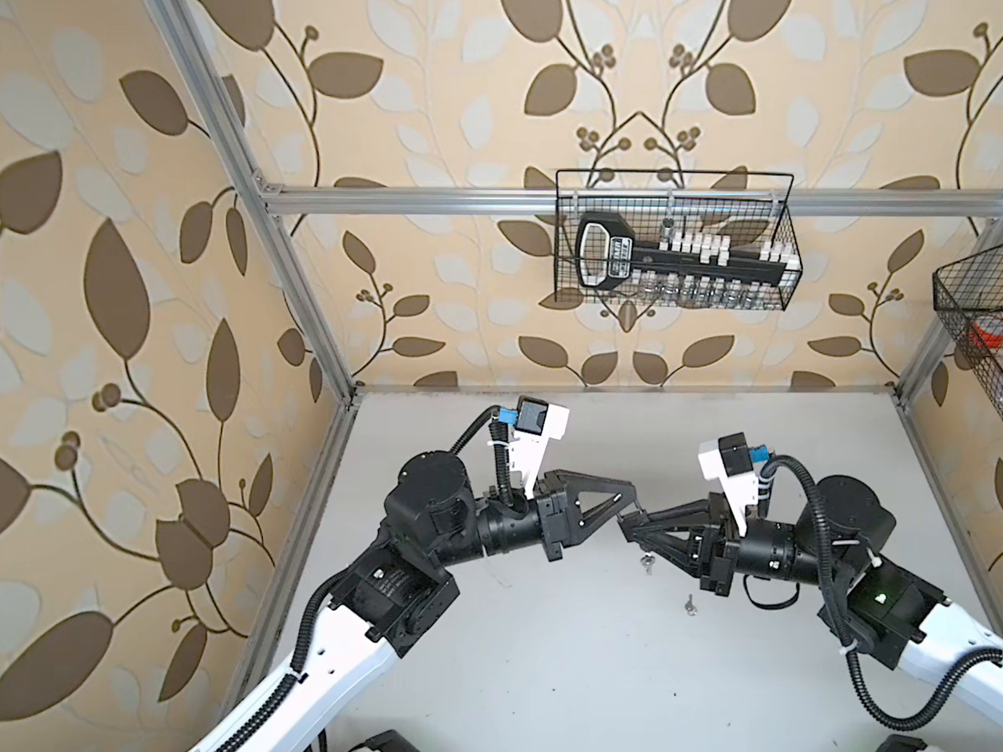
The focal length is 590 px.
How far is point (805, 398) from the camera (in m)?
1.220
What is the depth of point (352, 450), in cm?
115.3
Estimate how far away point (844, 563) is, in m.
0.524
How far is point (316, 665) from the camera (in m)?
0.457
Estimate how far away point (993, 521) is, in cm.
99.3
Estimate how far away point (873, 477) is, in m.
1.091
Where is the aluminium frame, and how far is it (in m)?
(336, 431), 1.231 m
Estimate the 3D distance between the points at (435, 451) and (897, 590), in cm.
42.8
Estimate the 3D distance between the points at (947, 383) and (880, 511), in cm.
80.7
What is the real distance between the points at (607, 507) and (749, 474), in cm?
14.0
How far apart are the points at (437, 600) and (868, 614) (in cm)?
37.6
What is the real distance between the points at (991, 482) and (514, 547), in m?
0.894
